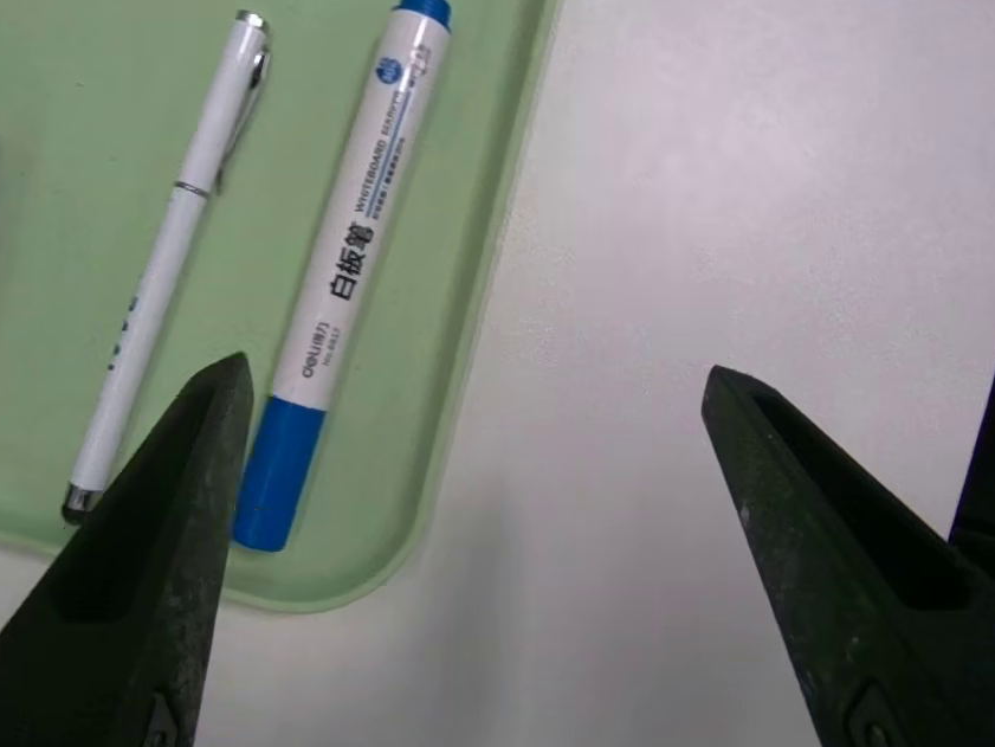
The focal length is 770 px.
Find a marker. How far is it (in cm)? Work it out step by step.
Position in the image: (411, 49)
Opposite edges: (310, 259), (370, 279)
Size in the image = √((370 - 310)² + (279 - 259)²) = 63 px
True size ≈ 1.6 cm
Depth = focal length × true size / size in the image = 770 × 1.6 / 63 = 19.6 cm
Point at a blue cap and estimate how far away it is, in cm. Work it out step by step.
Position in the image: (290, 422)
Opposite edges: (253, 549), (296, 405)
Size in the image = √((296 - 253)² + (549 - 405)²) = 150 px
True size ≈ 3.7 cm
Depth = focal length × true size / size in the image = 770 × 3.7 / 150 = 19.0 cm
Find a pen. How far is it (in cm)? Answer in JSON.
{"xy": [249, 52], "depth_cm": 19.2}
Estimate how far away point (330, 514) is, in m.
0.20
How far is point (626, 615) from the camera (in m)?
0.21
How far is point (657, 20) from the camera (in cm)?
19.8
